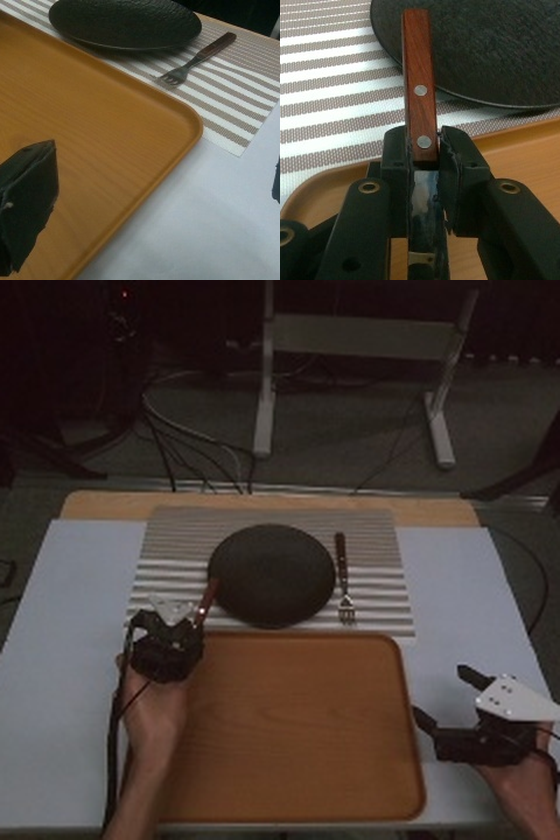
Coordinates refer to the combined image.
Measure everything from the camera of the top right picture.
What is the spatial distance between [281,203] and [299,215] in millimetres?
18

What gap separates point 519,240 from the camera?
5.4cm

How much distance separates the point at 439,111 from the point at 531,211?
0.433 feet

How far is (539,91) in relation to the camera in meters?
0.187

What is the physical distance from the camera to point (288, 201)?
0.430 ft

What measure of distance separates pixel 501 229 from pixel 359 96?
0.154 meters

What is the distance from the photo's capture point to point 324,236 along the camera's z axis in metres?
0.065

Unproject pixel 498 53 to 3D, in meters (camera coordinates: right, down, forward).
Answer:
(0.065, -0.073, 0.217)

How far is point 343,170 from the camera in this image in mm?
145

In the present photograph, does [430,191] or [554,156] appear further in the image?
[554,156]

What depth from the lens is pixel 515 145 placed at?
0.176 m

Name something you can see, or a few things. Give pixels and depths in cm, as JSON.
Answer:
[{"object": "dark round plate", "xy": [515, 47], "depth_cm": 22.3}, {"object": "reddish wooden handle", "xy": [418, 82], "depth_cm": 10.5}, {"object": "striped placemat", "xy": [299, 105], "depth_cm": 18.2}]

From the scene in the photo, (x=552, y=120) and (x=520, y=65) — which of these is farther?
(x=520, y=65)

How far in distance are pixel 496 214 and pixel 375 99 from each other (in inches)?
5.67

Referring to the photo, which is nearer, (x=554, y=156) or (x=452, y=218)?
(x=452, y=218)

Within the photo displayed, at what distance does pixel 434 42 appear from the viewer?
21.4 cm

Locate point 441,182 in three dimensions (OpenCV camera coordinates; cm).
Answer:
(0.7, 1.5, 8.9)

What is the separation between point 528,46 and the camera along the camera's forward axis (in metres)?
0.225
